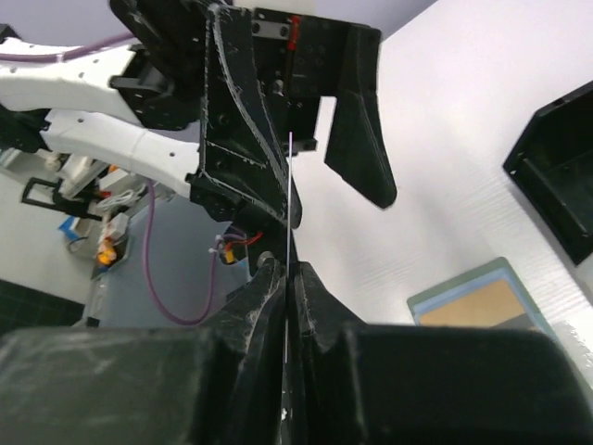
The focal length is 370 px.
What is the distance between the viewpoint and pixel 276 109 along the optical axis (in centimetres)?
24.4

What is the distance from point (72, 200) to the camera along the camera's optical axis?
4.820ft

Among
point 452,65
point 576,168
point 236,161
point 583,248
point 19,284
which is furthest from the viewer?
point 19,284

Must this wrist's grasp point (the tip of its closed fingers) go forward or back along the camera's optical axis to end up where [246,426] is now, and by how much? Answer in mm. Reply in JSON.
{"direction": "back", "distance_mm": 93}

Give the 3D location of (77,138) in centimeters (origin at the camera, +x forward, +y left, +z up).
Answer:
(44.9, 27.0, 10.1)

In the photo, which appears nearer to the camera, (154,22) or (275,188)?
(275,188)

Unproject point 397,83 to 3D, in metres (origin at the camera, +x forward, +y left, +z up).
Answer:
(0.557, -0.158, 0.209)

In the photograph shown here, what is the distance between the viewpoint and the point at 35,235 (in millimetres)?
2176

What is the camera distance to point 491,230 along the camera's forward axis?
362 millimetres

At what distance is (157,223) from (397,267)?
593 mm

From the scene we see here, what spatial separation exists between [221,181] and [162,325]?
1.553 feet

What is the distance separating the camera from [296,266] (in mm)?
127

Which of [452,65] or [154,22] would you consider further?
[452,65]

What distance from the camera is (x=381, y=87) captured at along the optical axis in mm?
574

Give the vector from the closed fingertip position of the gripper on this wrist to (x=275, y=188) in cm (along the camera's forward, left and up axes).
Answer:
(5.0, 0.8, 3.6)

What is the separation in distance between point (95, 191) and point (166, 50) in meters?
1.230

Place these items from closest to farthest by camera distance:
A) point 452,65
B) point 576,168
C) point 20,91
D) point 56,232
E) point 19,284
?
1. point 576,168
2. point 20,91
3. point 452,65
4. point 19,284
5. point 56,232

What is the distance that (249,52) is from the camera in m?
0.195

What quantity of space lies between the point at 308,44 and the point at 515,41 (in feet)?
1.229

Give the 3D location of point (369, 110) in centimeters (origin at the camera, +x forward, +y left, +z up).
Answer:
(23.6, -4.9, 7.1)

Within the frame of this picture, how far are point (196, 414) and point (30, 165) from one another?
9.123 ft

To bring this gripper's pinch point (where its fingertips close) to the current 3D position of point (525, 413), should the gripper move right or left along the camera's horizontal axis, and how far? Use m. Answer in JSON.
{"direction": "right", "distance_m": 0.021}

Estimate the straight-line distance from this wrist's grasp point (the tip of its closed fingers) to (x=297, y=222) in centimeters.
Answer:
4.8

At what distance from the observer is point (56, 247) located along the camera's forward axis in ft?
7.355

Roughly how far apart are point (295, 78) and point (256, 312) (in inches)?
7.49

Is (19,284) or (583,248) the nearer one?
(583,248)

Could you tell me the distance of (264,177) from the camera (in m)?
0.206
